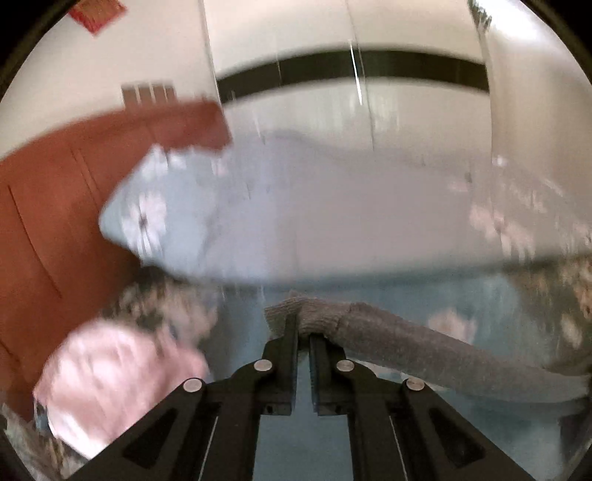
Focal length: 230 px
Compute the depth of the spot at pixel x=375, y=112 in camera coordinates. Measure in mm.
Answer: approximately 1265 millimetres
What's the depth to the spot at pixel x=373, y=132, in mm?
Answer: approximately 1353 millimetres
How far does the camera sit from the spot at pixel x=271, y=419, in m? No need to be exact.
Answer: approximately 0.25 metres
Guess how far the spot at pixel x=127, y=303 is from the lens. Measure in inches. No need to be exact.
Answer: approximately 20 inches
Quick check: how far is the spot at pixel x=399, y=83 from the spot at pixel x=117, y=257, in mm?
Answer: approximately 1838 millimetres
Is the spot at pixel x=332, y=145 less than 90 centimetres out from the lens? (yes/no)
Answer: no
